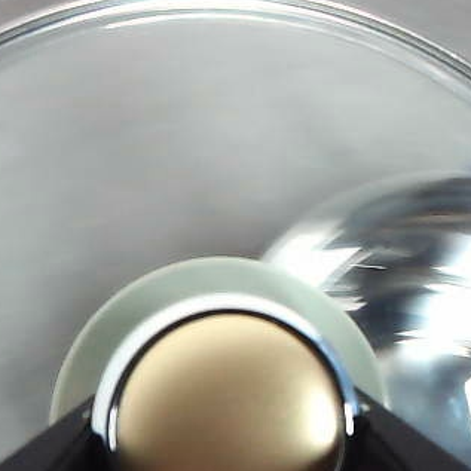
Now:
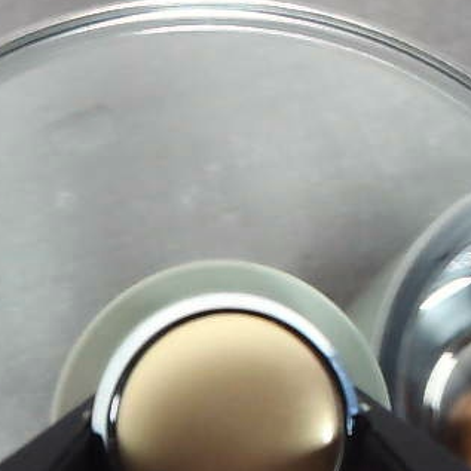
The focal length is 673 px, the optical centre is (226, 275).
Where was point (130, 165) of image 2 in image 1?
[16, 225]
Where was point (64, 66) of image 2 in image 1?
out of view
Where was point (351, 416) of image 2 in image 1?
on the gripper
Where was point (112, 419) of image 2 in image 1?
moved
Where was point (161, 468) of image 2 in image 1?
moved
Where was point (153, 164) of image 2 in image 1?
[40, 221]
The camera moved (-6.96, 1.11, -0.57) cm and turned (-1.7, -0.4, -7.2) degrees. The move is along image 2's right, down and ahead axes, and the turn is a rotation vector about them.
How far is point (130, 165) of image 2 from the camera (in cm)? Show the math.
Same point in image 1: (16, 225)
Lens distortion: small
With the camera's turn undone = (16, 225) rotated by (1.7, 0.4, 7.2) degrees = (30, 179)
Shift in x = 30 - 130 = -100 px
Pixels from centre = 30 - 226 = -196 px
Depth = (focal length * move right - pixels from centre * move ahead) / shift = (673 * (-6.96) - (-196) * (-0.57)) / (-100) = (-4684.08 - 111.72) / (-100) = -4795.8 / (-100) = 48.0 cm
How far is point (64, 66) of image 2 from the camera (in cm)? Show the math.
Same point in image 1: out of view, so can't triangulate
Depth by eye ≈ 50.8 cm
